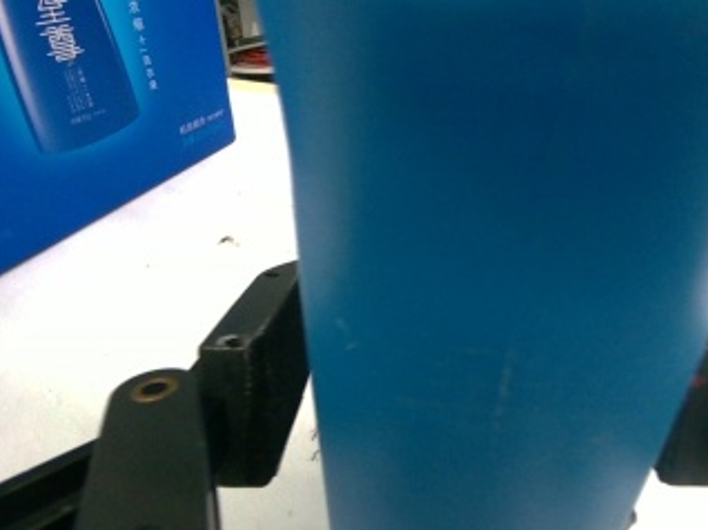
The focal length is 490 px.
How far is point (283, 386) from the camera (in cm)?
8.2
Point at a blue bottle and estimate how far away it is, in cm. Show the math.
Pixel: (56, 38)
Endpoints: (13, 81), (117, 46)
Apparent size = sqrt((117 - 13)^2 + (81 - 46)^2) = 110 px
Physical size ≈ 5.9 cm
Distance = focal length * physical size / apparent size = 490 * 5.9 / 110 = 26.3 cm
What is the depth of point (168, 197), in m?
0.316
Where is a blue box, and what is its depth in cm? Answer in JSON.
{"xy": [79, 96], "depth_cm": 25.8}
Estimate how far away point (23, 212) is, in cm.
24.7
